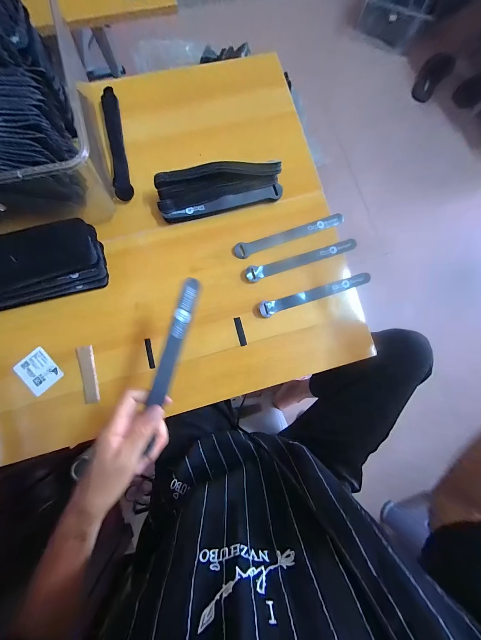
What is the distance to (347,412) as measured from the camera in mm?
505

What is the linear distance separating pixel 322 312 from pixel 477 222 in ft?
4.20

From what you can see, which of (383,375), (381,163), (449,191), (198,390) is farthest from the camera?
(381,163)

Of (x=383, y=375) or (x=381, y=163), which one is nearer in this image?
(x=383, y=375)

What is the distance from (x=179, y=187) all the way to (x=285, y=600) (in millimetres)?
480

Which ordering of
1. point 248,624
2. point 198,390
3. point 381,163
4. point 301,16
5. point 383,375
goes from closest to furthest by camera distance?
1. point 248,624
2. point 198,390
3. point 383,375
4. point 301,16
5. point 381,163

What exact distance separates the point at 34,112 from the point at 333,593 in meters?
0.54

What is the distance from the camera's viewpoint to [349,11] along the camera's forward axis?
103.0cm

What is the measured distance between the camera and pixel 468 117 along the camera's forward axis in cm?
106.0

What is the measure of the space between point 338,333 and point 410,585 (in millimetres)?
280

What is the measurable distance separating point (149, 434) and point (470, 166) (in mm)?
1657

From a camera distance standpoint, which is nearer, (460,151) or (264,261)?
(264,261)

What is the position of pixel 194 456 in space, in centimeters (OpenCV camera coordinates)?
(-7.6, 22.4, 40.2)

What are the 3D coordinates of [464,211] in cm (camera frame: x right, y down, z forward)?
(107.9, -52.4, 118.2)

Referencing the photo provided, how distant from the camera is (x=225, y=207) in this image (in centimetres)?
41.6

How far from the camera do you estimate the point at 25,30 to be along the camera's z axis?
11.78 inches

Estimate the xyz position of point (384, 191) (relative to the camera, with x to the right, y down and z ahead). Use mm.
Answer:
(857, -765, 1463)

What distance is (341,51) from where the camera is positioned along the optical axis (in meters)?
1.13

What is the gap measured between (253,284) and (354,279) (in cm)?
17.2

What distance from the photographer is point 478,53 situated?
3.384 ft

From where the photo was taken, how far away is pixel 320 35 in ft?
3.63

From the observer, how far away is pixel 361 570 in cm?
20.4

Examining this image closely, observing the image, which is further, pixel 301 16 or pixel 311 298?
pixel 301 16
